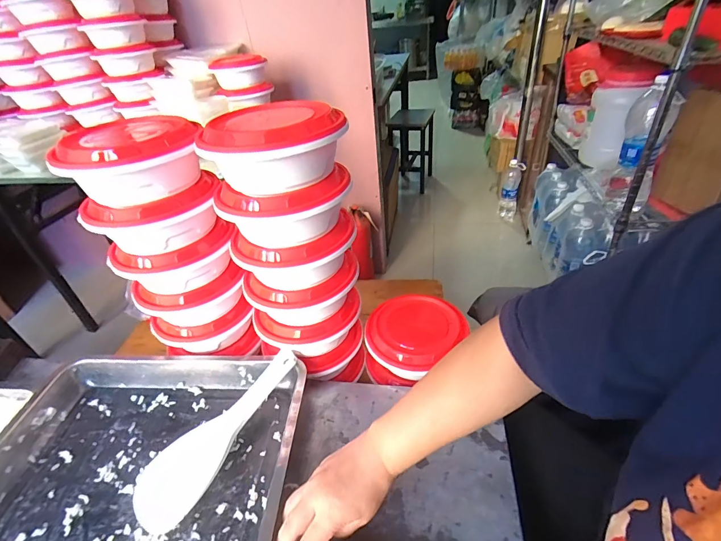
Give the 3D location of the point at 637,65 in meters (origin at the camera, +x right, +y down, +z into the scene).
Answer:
(0.810, -0.602, 1.057)

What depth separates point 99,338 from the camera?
155.0cm

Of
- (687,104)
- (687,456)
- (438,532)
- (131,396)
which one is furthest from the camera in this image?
(687,104)

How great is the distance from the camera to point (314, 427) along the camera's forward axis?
1.642 ft

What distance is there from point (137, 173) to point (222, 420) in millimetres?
340

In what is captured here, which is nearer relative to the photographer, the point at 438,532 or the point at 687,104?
the point at 438,532

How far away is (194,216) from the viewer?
1.477 ft

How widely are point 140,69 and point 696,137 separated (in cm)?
149.8

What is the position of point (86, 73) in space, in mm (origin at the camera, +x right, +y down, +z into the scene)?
(-848, -610, 1115)

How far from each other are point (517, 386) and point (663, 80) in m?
0.822

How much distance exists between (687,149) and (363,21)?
953 millimetres

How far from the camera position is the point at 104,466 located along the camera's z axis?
477 mm

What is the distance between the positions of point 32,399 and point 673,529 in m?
0.707

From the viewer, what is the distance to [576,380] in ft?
0.887

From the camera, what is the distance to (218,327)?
21.54 inches

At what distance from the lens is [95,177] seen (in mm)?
392

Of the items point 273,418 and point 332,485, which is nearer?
point 332,485

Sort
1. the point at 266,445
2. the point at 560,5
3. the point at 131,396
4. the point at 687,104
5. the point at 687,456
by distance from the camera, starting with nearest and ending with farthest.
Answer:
the point at 687,456
the point at 266,445
the point at 131,396
the point at 687,104
the point at 560,5

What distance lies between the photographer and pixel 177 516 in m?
0.423

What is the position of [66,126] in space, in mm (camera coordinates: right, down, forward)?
(-965, -473, 1183)

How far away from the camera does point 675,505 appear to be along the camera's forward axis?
0.191m

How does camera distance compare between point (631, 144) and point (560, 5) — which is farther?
point (560, 5)

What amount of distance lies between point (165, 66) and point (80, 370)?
3.369ft
